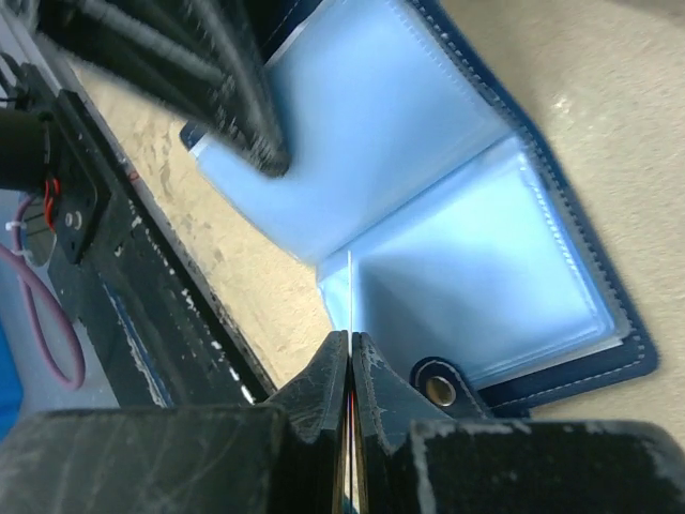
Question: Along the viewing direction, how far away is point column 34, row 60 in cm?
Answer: 42.2

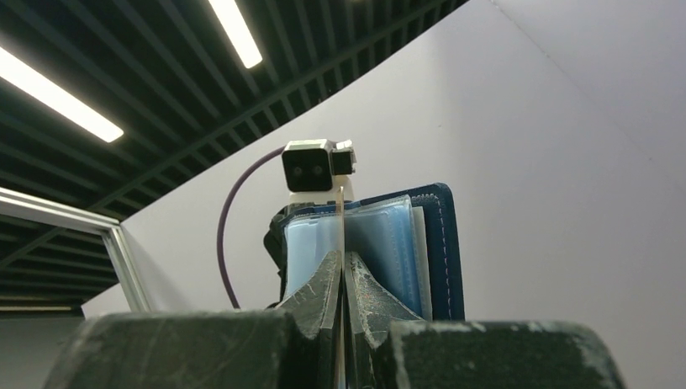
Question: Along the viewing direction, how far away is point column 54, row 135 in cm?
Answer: 204.8

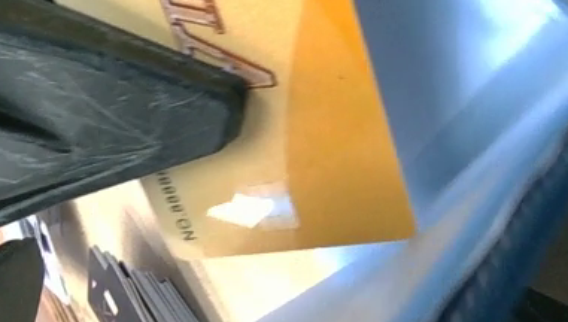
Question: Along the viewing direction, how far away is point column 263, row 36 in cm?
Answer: 10.8

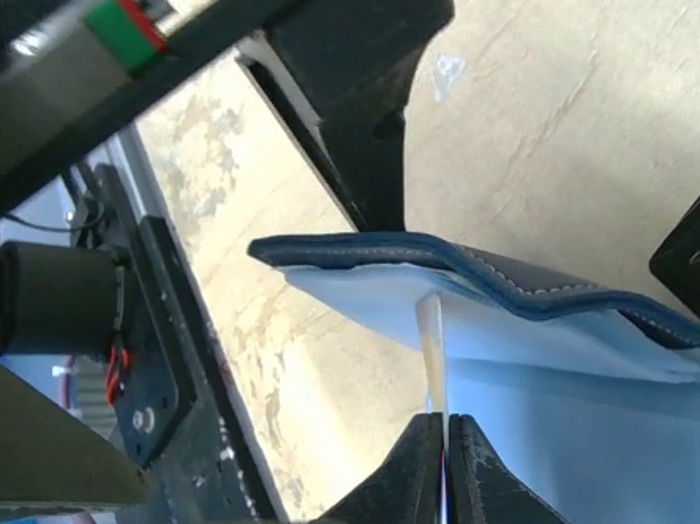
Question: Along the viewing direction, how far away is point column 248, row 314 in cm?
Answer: 33.5

